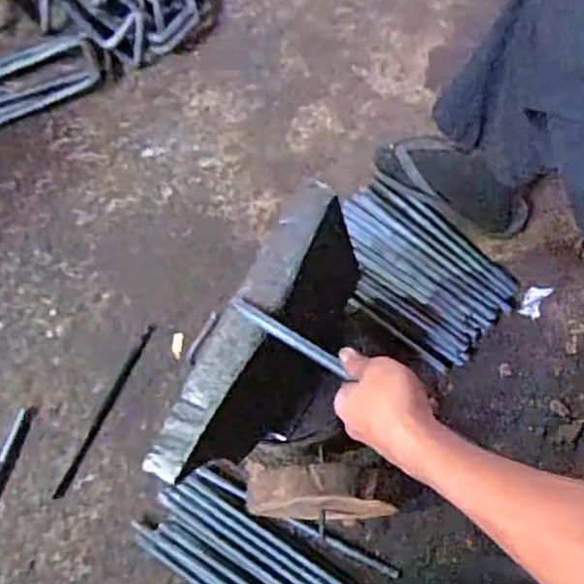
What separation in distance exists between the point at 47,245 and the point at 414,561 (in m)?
0.797

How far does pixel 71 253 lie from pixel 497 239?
2.265 feet

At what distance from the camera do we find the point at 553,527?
0.996 ft

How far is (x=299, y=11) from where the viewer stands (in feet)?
4.351

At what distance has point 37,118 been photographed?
4.406 feet

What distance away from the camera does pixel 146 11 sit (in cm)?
131.1

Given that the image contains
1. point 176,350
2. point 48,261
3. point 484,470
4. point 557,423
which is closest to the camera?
point 484,470

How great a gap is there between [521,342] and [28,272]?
797 millimetres

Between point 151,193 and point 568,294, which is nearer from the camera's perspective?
point 568,294

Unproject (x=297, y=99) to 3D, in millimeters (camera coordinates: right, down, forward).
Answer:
(27, -325, 1216)

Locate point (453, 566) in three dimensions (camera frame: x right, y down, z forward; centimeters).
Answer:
(20.6, 35.6, 75.7)

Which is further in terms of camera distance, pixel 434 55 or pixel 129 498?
pixel 434 55

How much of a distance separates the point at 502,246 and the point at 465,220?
0.072 metres

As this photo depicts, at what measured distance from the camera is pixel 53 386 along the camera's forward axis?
104.0 centimetres

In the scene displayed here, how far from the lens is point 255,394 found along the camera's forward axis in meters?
0.685

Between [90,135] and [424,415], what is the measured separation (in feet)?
3.340

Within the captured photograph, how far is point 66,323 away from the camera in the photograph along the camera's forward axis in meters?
1.095

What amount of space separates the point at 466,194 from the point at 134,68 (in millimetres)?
673

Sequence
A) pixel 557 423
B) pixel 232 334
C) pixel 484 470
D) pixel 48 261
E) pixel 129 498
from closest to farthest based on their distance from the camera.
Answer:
pixel 484 470
pixel 232 334
pixel 557 423
pixel 129 498
pixel 48 261

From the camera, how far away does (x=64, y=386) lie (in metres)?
1.035

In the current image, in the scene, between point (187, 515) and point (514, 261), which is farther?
point (514, 261)

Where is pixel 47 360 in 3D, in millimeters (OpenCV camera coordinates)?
(-353, 115, 1064)

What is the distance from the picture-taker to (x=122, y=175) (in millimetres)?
1227
